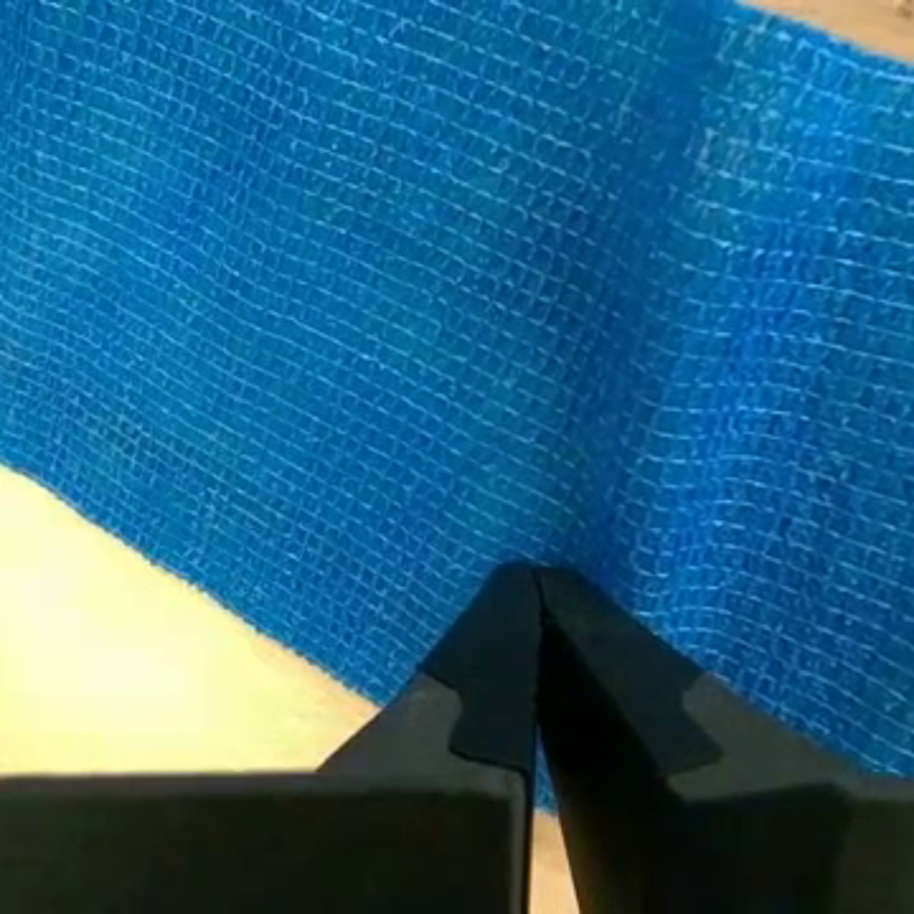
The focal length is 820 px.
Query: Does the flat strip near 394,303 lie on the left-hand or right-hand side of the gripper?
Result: For the flat strip near 394,303, it's left.
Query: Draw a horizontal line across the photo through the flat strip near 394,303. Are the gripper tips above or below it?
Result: In the photo, the gripper tips are below the flat strip near 394,303.
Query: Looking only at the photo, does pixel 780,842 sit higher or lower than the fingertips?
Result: Pixel 780,842 is lower in the photo.
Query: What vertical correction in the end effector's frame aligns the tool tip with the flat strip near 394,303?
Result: The gripper should go 3.7 cm up.
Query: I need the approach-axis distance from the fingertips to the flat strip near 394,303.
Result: 1.3 cm from the fingertips.
